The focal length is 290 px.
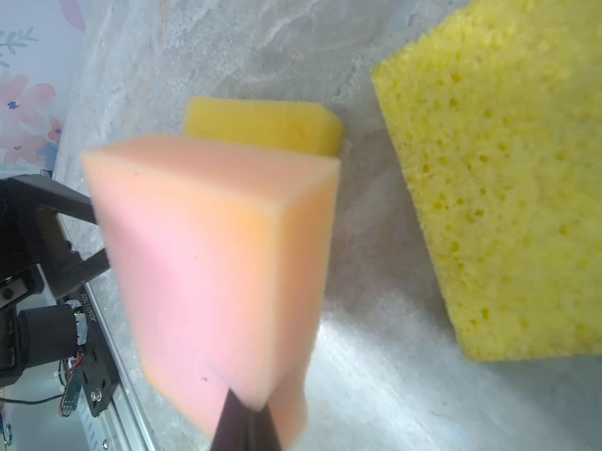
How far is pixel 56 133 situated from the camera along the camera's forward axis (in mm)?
442

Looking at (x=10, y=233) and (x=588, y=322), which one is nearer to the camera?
(x=588, y=322)

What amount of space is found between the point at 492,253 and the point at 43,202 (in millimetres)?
193

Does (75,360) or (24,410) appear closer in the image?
(75,360)

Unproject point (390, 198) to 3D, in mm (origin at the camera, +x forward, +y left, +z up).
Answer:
(152, -41, 12)

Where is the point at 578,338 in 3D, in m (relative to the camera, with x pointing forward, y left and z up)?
(0.107, -0.083, -0.033)

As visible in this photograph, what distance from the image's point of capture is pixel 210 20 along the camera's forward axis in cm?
22.6

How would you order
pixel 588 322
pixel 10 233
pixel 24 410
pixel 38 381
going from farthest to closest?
pixel 24 410 → pixel 38 381 → pixel 10 233 → pixel 588 322

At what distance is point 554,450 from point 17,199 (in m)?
0.247

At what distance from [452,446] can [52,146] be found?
634 millimetres

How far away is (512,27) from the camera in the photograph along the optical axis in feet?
0.392

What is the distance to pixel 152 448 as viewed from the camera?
0.789 feet

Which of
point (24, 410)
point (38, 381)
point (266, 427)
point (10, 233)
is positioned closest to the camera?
point (266, 427)

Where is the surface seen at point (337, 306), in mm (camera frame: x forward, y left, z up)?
(162, -18, -41)

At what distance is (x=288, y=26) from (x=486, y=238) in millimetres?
159

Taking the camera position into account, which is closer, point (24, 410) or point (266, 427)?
point (266, 427)

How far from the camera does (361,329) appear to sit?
155 millimetres

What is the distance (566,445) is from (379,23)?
0.180m

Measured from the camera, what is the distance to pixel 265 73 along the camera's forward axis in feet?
0.643

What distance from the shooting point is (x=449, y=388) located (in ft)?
0.445

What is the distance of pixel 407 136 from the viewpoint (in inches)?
5.27

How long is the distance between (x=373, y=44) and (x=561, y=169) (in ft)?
0.320

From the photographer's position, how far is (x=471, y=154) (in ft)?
0.403
